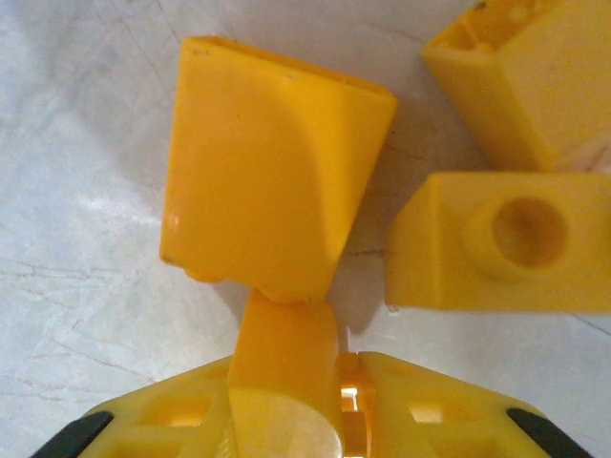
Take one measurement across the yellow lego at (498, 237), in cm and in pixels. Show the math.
Real span ≈ 1.5 cm
Edges: (498, 309), (499, 173)
Apparent span = √((499 − 498)² + (309 − 173)²) = 136 px
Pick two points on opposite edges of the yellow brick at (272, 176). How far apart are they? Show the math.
Real span ≈ 3.1 cm
Edges: (171, 147), (359, 202)
Apparent span = √((359 − 171)² + (202 − 147)²) = 196 px
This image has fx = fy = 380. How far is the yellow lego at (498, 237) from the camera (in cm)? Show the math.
Depth = focal length × real span ÷ apparent span = 380 × 1.5 ÷ 136 = 4.2 cm
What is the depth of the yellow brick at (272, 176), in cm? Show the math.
Depth = focal length × real span ÷ apparent span = 380 × 3.1 ÷ 196 = 6.0 cm
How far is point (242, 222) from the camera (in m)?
0.063
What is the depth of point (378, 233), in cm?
7.9
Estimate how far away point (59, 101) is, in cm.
7.1
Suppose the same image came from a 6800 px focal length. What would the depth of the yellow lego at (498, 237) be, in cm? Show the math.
Depth = focal length × real span ÷ apparent span = 6800 × 1.5 ÷ 136 = 75.0 cm
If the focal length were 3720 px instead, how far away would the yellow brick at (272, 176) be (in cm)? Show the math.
Depth = focal length × real span ÷ apparent span = 3720 × 3.1 ÷ 196 = 58.8 cm
